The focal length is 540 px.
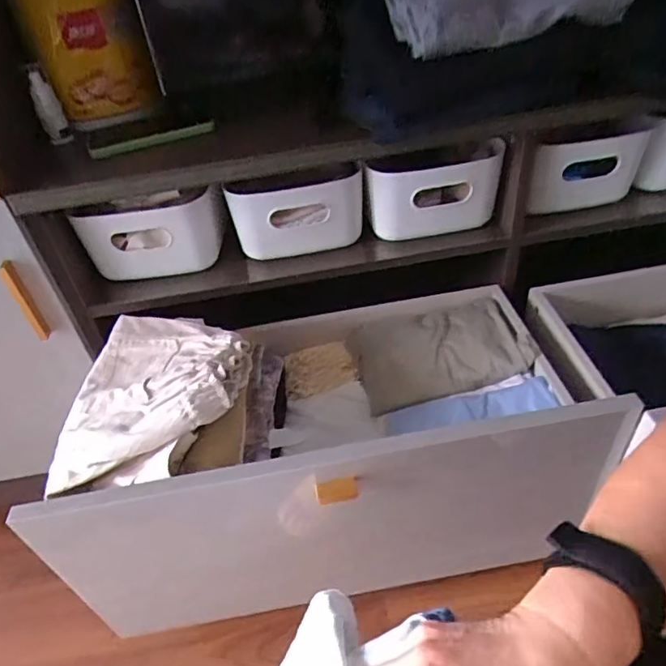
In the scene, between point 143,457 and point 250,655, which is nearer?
point 143,457

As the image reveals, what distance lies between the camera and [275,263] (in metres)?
0.798

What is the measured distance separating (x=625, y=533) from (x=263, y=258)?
0.610m

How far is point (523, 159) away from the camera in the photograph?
67.1 centimetres

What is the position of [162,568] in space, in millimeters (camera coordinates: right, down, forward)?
(-196, 270, 609)

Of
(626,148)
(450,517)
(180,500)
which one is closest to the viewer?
(180,500)

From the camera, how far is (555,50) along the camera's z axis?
565 millimetres

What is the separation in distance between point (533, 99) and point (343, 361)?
16.50 inches

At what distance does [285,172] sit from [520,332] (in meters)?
0.381

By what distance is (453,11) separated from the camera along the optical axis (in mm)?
528

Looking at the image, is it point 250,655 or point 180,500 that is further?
point 250,655

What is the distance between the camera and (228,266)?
0.813 meters

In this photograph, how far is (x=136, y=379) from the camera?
677mm

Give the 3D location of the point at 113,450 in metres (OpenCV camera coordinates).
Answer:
(-0.226, 0.122, 0.548)

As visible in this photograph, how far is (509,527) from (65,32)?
0.842 m

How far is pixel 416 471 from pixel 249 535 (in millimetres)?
202

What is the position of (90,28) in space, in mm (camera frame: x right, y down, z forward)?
(-308, -386, 682)

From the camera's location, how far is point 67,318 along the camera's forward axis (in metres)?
0.750

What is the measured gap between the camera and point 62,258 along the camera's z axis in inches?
28.26

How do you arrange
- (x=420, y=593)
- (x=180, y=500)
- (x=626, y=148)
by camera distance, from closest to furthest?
1. (x=180, y=500)
2. (x=626, y=148)
3. (x=420, y=593)

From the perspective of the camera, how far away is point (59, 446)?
23.50 inches

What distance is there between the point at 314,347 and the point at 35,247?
406mm

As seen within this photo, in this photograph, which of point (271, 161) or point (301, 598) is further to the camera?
point (301, 598)
